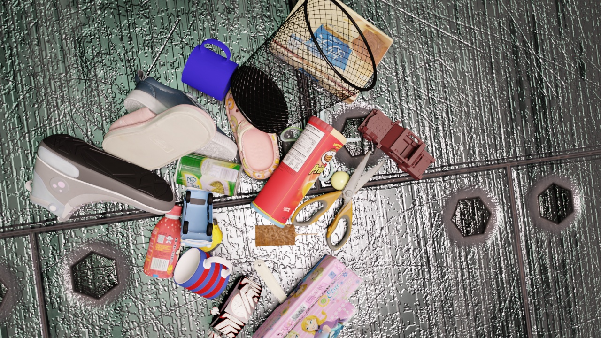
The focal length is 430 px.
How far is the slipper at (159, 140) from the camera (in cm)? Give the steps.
Edges: (113, 155), (204, 111)
Physical size parallel to the image plane ≈ 18.2 cm
Size in the image = √((204 − 113)² + (155 − 111)²) = 101 px
Distance from the camera = focal length × physical size / size in the image = 430 × 18.2 / 101 = 77.5 cm
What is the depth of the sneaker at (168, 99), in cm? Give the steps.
Edges: (130, 92), (238, 157)
Physical size parallel to the image plane ≈ 24.3 cm
Size in the image = √((238 − 130)² + (157 − 92)²) = 126 px
Distance from the camera = focal length × physical size / size in the image = 430 × 24.3 / 126 = 82.9 cm
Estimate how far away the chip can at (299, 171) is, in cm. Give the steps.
Edges: (330, 125), (264, 216)
Physical size parallel to the image plane ≈ 22.2 cm
Size in the image = √((330 − 264)² + (216 − 125)²) = 112 px
Distance from the camera = focal length × physical size / size in the image = 430 × 22.2 / 112 = 85.2 cm
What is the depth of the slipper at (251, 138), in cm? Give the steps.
Edges: (229, 90), (256, 179)
Physical size parallel to the image plane ≈ 18.2 cm
Size in the image = √((256 − 229)² + (179 − 90)²) = 93 px
Distance from the camera = focal length × physical size / size in the image = 430 × 18.2 / 93 = 84.2 cm
